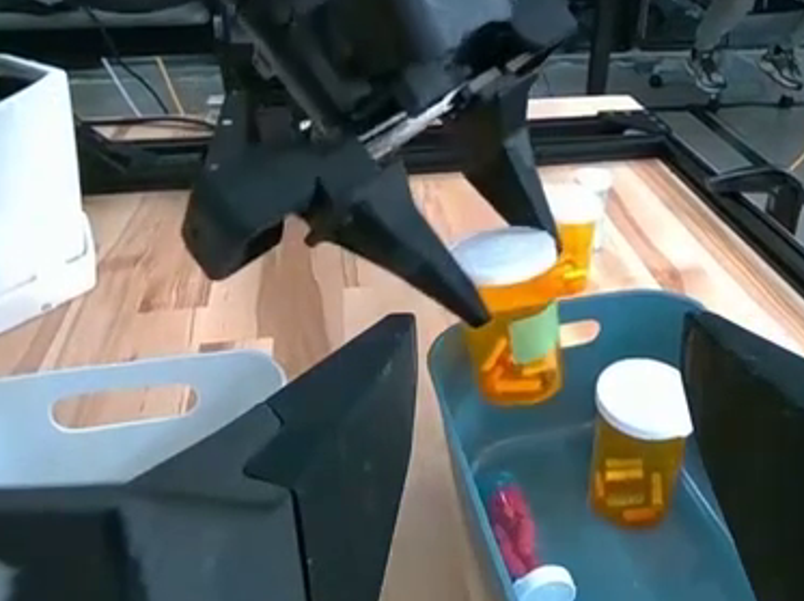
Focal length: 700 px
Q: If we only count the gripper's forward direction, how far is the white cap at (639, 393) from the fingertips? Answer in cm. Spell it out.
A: seventeen centimetres
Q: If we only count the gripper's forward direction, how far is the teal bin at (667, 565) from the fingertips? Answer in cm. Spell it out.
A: fourteen centimetres
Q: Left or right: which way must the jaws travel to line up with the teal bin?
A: right
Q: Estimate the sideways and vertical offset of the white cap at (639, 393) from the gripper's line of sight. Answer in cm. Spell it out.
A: five centimetres right and twelve centimetres down
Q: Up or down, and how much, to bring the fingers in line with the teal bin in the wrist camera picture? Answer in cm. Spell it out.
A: nineteen centimetres down
